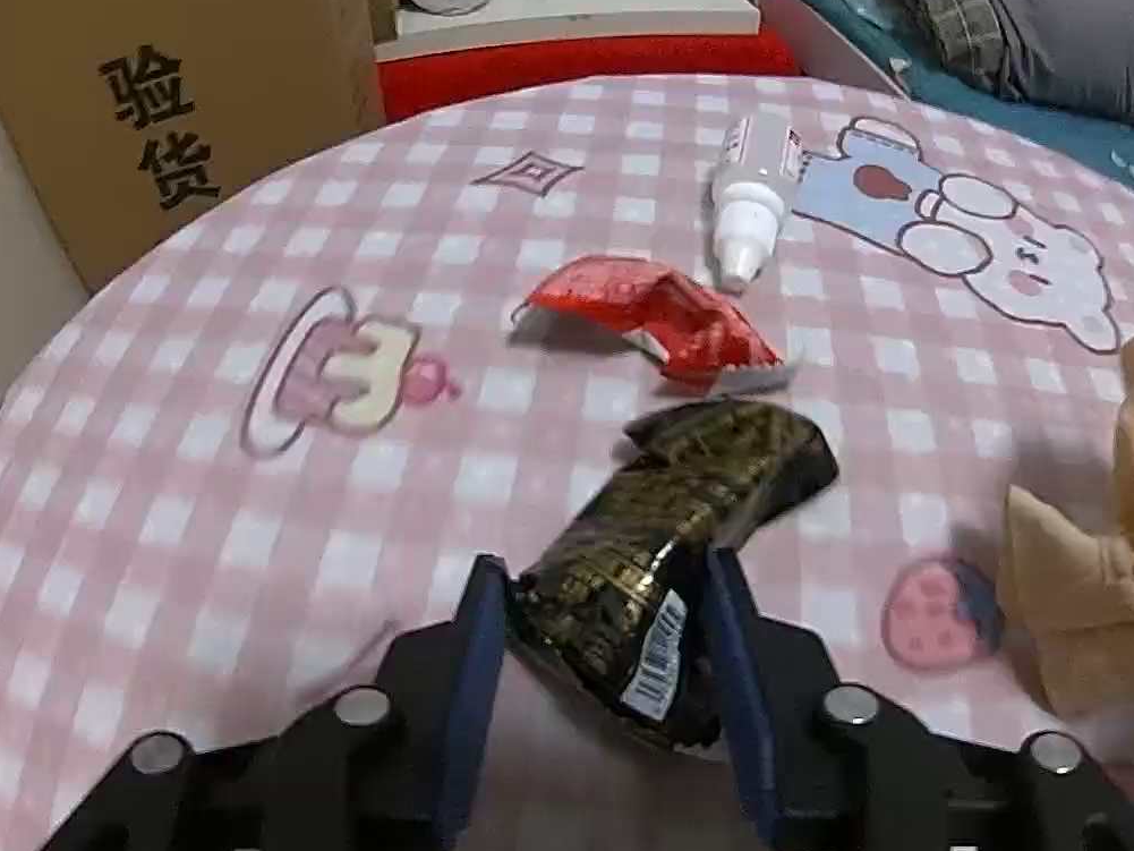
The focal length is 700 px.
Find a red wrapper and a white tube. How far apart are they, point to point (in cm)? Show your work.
Red wrapper: pixel (651, 314), depth: about 16.4 cm
White tube: pixel (755, 183), depth: about 18.4 cm
Difference across the image: about 5.1 cm
Depth difference = 18.4 - 16.4 = 2.0 cm
Straight-line distance = sqrt(difference across the image^2 + depth difference^2) = sqrt(5.1^2 + 2.0^2) = 5.5 cm
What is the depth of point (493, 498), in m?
0.145
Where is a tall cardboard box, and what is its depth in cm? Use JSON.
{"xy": [177, 28], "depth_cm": 57.0}
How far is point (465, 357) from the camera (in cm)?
16.8
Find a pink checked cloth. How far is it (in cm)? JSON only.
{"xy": [139, 492], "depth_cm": 14.1}
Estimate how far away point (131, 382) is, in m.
0.161
